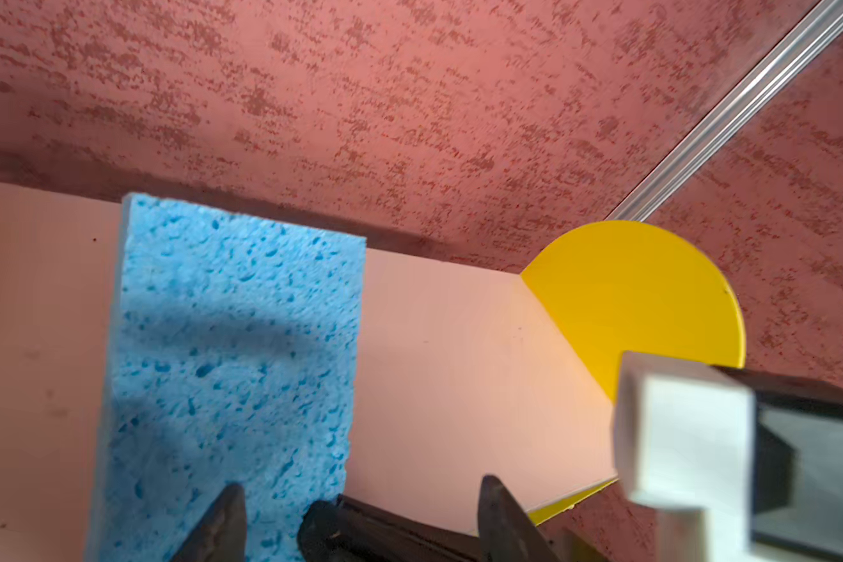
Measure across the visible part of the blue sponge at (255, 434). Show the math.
Physical size ≈ 7.5 cm
Edges: (102, 417), (348, 445)
Size in the image = √((348 - 102)² + (445 - 417)²) = 248 px
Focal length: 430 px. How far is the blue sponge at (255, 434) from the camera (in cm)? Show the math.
Depth = focal length × physical size / size in the image = 430 × 7.5 / 248 = 13.0 cm
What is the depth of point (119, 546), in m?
0.10
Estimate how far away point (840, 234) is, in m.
0.54
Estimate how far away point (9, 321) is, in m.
0.18
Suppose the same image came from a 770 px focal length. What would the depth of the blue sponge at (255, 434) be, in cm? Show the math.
Depth = focal length × physical size / size in the image = 770 × 7.5 / 248 = 23.3 cm
